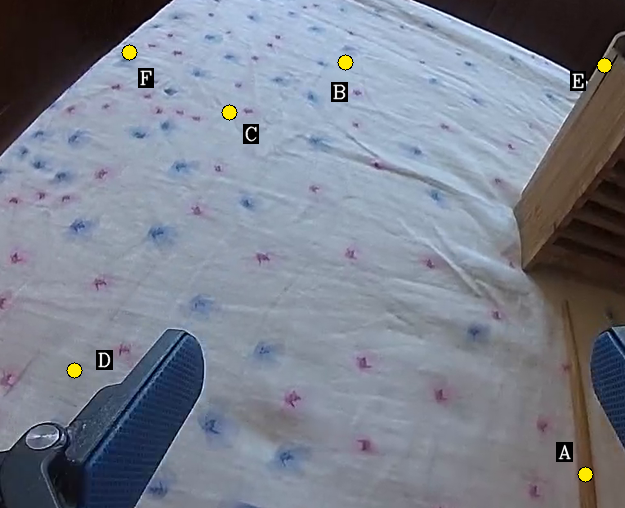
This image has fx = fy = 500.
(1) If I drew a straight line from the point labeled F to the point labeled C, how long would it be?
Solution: 9.5 centimeters.
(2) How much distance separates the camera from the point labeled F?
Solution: 32.3 centimeters.
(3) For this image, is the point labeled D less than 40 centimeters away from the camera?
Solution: Yes.
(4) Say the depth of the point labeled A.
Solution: 20.9 centimeters.
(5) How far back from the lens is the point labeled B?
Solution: 38.8 centimeters.
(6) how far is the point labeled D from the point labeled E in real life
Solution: 31.1 centimeters.
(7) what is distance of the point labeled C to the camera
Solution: 31.1 centimeters.
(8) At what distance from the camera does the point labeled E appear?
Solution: 23.9 centimeters.
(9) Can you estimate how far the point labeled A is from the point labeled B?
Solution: 34.1 centimeters.
